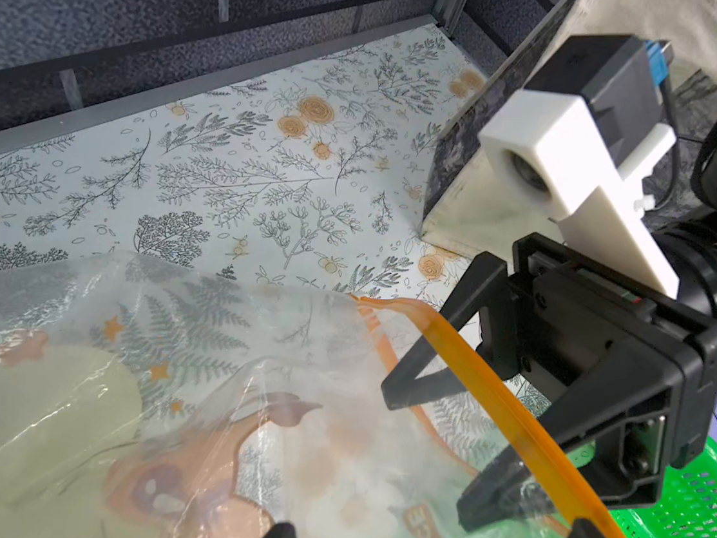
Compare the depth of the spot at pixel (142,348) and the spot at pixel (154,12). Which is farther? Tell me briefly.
That would be the spot at pixel (154,12).

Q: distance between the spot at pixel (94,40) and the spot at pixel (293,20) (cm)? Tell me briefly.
approx 21.8 cm

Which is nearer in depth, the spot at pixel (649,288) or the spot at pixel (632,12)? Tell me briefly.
Looks like the spot at pixel (649,288).

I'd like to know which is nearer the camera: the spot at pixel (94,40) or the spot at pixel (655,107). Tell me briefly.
The spot at pixel (655,107) is the nearer one.

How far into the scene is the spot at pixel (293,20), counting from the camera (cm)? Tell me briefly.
It's about 55.0 cm away.

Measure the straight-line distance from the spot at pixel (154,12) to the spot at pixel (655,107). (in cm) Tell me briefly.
Just about 44.2 cm.

